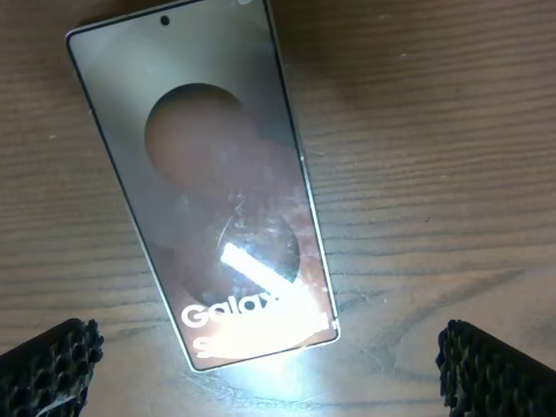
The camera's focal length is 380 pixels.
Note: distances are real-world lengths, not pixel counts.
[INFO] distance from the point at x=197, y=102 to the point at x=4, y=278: 12.2cm
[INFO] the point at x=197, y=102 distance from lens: 14.5cm
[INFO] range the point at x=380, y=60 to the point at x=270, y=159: 6.0cm
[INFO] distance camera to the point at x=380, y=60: 15.5cm
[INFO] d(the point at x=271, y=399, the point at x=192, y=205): 12.1cm
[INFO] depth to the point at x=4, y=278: 16.8cm
